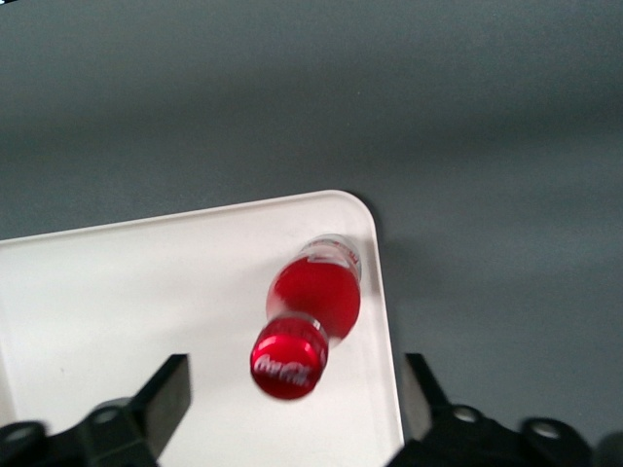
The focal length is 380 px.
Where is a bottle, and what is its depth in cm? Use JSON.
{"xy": [314, 294], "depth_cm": 18.4}
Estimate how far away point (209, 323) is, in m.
0.324
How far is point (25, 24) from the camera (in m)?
0.310
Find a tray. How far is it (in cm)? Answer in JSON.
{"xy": [102, 301], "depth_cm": 33.1}
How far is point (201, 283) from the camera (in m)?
0.321
